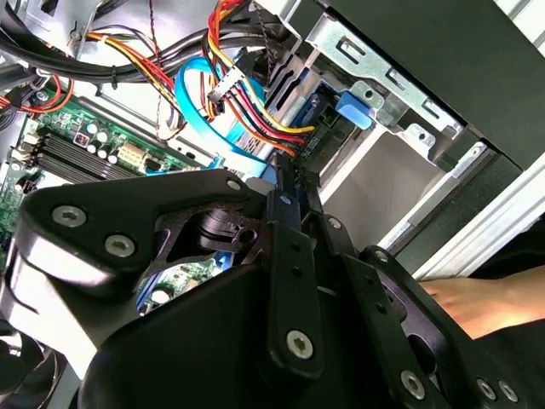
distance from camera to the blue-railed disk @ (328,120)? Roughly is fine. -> 16 centimeters
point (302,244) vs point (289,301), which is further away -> Point (302,244)
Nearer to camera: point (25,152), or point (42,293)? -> Point (42,293)
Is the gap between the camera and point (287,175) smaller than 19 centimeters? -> Yes
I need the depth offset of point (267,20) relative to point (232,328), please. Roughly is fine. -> 15 centimeters
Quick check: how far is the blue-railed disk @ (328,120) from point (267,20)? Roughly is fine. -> 10 centimeters
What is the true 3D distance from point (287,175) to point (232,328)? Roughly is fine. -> 9 centimeters
